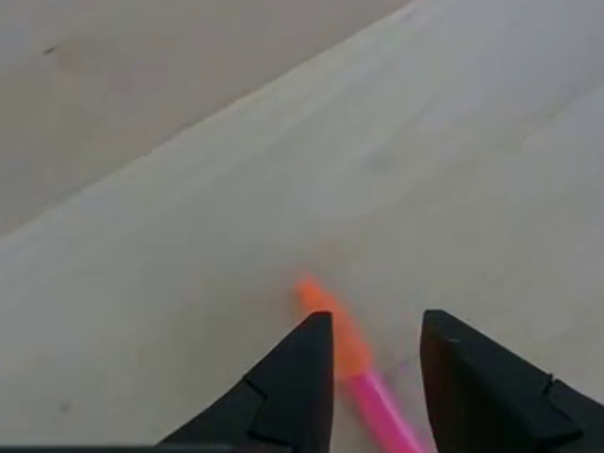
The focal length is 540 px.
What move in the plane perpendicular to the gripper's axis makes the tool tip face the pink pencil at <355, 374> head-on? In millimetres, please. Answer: left: 3; down: 15
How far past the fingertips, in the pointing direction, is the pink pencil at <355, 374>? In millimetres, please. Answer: 11
